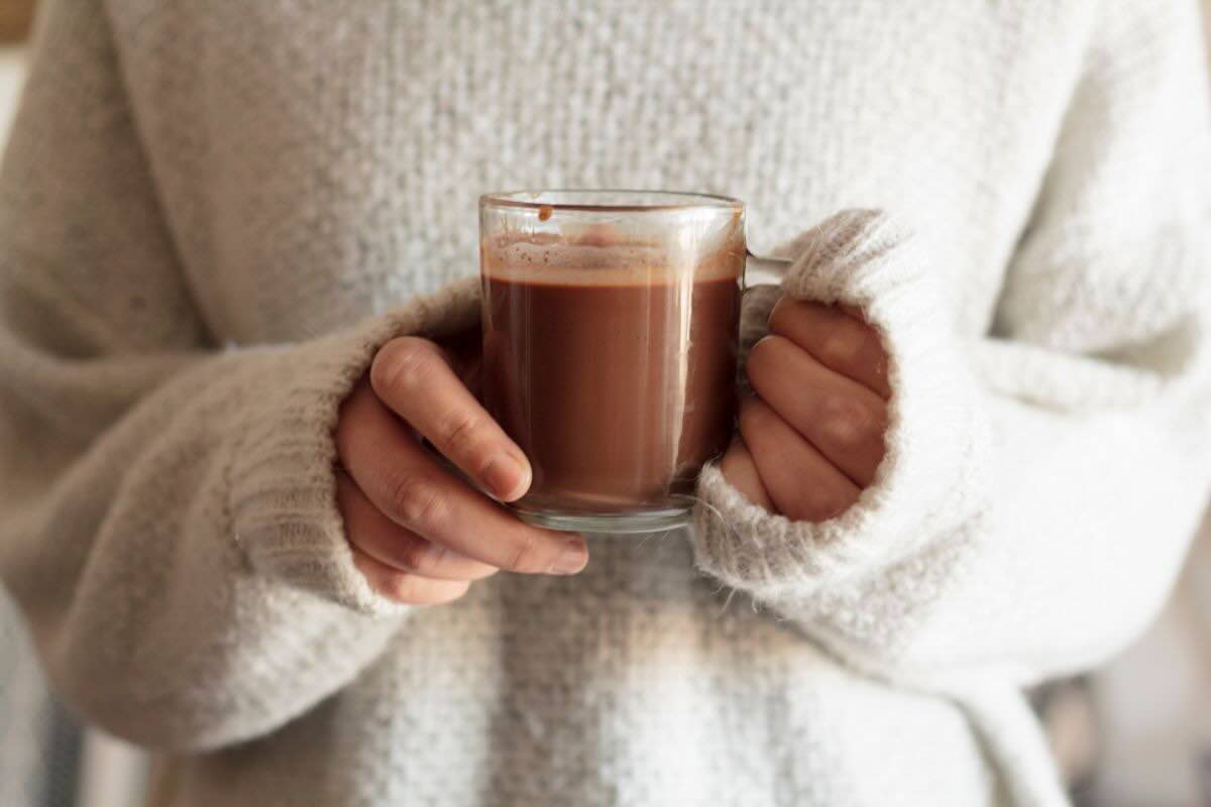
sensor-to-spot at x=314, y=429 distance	43.6 centimeters
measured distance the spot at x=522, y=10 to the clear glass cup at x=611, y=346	19.5 centimeters
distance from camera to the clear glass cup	40.7 centimeters
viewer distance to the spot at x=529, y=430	42.0 centimeters
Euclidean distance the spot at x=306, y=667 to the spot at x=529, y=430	16.0 centimeters
